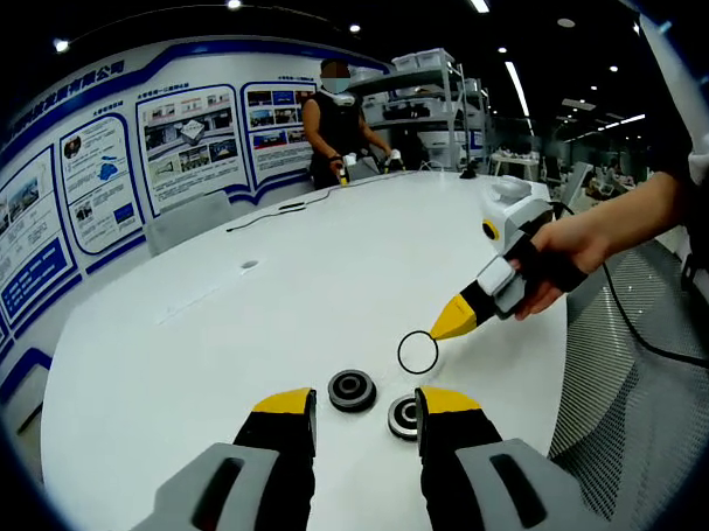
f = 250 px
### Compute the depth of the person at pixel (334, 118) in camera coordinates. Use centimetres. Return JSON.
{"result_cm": 147.0}

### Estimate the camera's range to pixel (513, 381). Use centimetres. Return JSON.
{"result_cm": 19.3}

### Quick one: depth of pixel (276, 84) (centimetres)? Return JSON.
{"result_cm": 195.1}

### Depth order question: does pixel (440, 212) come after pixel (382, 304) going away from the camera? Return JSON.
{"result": true}

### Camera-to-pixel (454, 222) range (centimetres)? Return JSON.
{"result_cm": 62.3}

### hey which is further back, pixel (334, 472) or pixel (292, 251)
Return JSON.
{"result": "pixel (292, 251)"}

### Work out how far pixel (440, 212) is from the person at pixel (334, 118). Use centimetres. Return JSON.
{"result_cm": 120.2}

